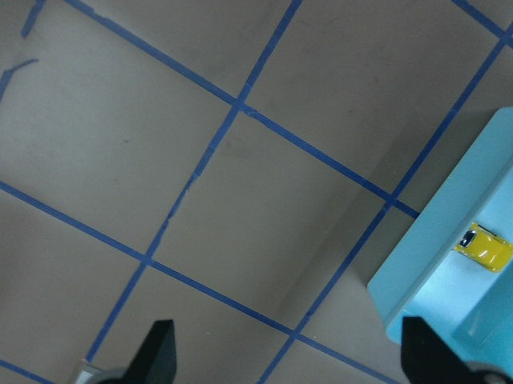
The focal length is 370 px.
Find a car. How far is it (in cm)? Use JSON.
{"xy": [479, 244], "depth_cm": 48.3}
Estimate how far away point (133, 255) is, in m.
0.500
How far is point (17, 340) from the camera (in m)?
0.525
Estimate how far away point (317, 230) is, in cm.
50.5
